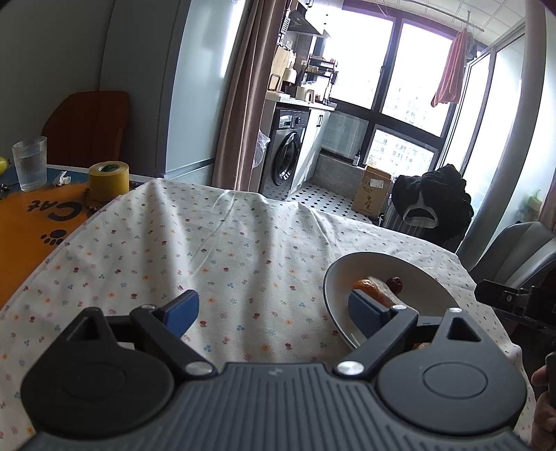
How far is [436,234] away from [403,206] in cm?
22.0

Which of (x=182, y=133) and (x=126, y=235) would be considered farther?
(x=182, y=133)

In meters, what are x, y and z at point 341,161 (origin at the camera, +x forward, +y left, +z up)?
(2.751, -0.755, 0.788)

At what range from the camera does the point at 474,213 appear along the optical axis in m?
1.11

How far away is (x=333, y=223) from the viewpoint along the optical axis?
49.0 centimetres

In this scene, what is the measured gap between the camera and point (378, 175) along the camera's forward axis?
2.30 metres

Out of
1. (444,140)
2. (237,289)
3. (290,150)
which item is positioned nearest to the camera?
(237,289)

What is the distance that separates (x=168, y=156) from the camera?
88.7cm

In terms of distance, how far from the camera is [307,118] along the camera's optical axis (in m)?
1.98

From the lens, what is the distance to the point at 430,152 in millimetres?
2336

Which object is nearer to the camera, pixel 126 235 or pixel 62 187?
pixel 126 235

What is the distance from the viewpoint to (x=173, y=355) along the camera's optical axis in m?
0.06

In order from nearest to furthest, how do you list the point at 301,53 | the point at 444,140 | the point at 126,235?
the point at 126,235
the point at 444,140
the point at 301,53

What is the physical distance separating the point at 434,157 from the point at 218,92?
2372 millimetres

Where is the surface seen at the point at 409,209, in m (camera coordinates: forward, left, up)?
(1.133, -0.660, 0.108)

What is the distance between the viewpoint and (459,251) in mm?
1137

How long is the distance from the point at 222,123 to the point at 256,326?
3.499 feet

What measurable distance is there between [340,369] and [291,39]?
3.03m

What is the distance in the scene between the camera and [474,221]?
3.481 feet

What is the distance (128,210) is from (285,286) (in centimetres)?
26.3

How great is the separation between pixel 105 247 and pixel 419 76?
292.7 centimetres

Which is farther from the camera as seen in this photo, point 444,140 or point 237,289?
point 444,140

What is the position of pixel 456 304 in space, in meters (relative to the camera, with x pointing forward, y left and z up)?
(0.282, -0.252, -0.101)
